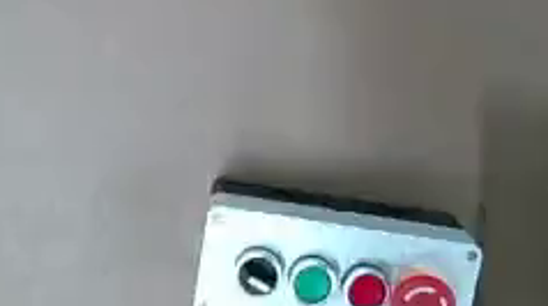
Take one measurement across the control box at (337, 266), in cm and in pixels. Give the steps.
Actual span ≈ 16.8 cm
Endpoints: (204, 246), (475, 287)
Apparent span = sqrt((475 - 204)^2 + (287 - 246)^2) = 274 px
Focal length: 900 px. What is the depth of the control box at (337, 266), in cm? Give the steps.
Depth = focal length * actual span / apparent span = 900 * 16.8 / 274 = 55.2 cm
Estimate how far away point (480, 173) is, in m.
0.606
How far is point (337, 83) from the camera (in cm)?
59.6
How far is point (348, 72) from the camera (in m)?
0.594
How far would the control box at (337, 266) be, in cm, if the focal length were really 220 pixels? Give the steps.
Depth = focal length * actual span / apparent span = 220 * 16.8 / 274 = 13.5 cm
